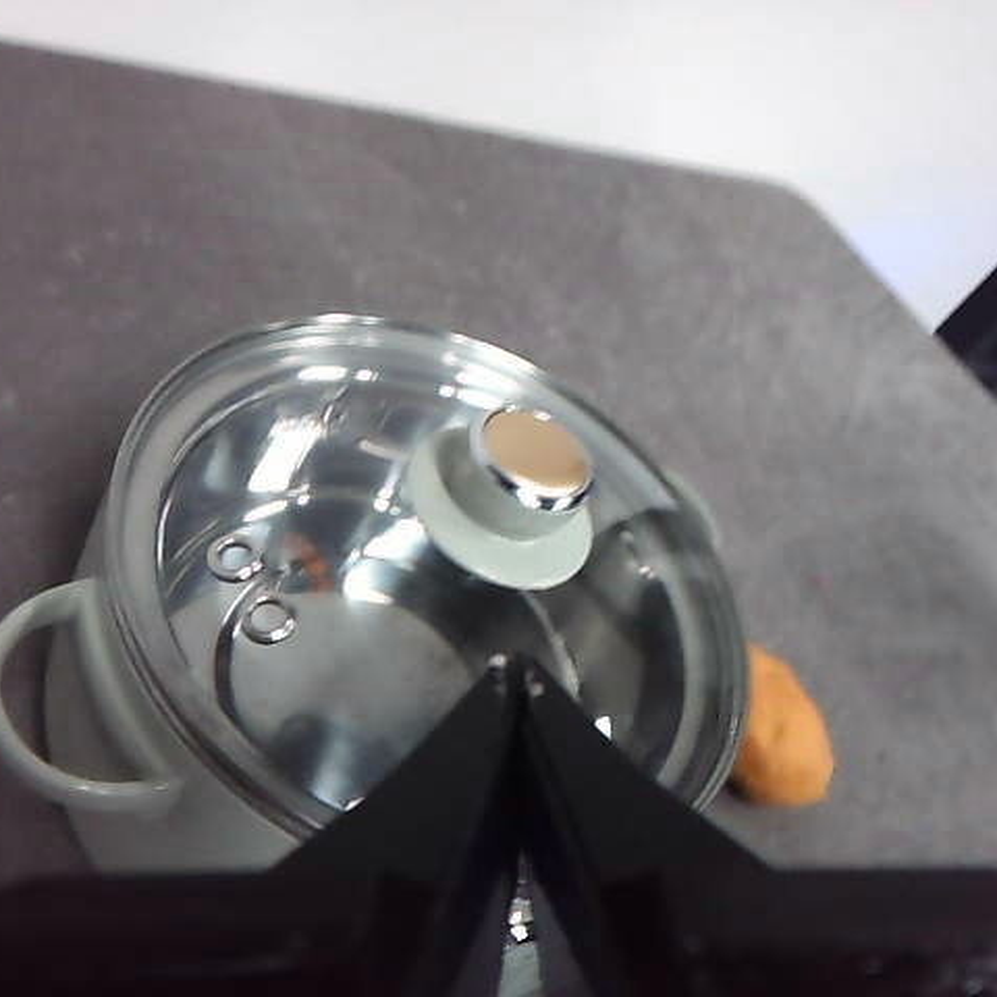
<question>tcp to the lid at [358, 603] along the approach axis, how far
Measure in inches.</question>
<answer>11.5</answer>
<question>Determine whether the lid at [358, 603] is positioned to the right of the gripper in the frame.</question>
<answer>No</answer>
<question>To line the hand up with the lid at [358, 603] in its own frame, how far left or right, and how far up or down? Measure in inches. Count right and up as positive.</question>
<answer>(-3.0, -5.3)</answer>
